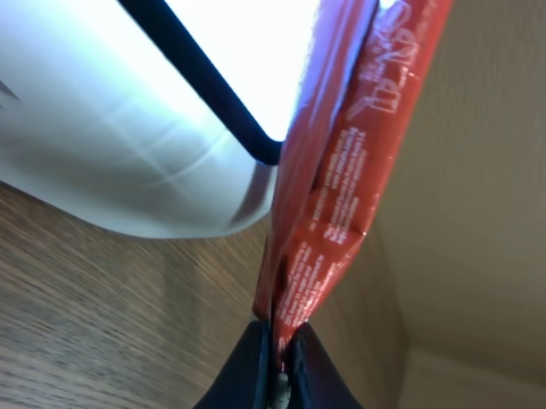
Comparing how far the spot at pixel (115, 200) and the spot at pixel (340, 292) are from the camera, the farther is the spot at pixel (340, 292).
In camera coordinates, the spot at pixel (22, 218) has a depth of 0.107 m.
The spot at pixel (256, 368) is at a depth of 0.068 m.
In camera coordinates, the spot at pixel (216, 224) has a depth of 0.104 m.
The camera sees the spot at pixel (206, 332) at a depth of 0.184 m.
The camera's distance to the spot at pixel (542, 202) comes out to 0.300 m.
